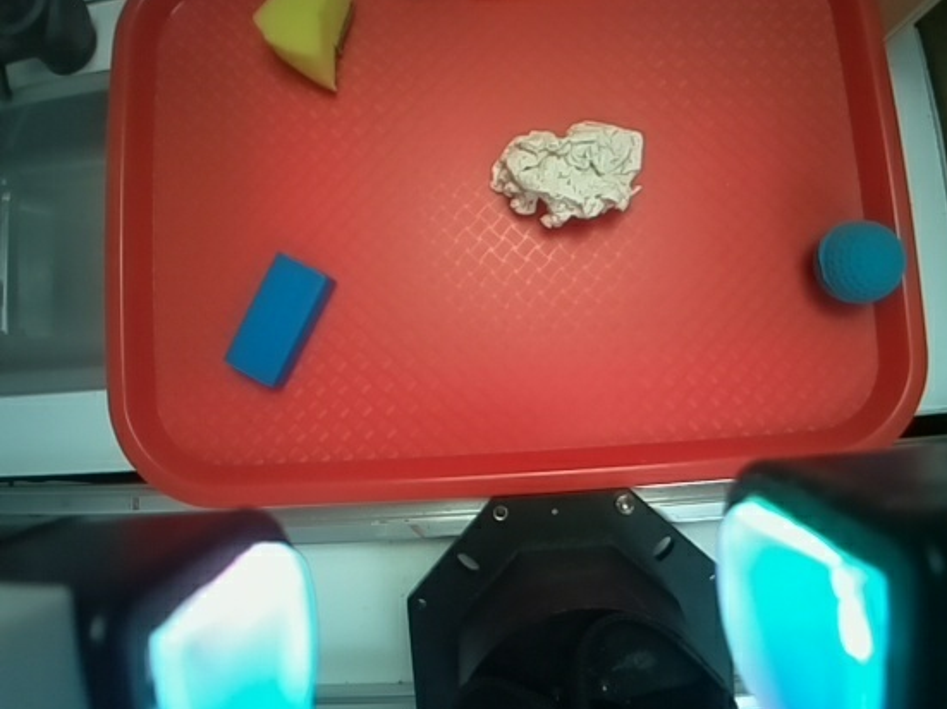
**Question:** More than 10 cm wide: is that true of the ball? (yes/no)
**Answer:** No.

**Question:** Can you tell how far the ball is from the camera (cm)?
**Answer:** Around 25.5 cm.

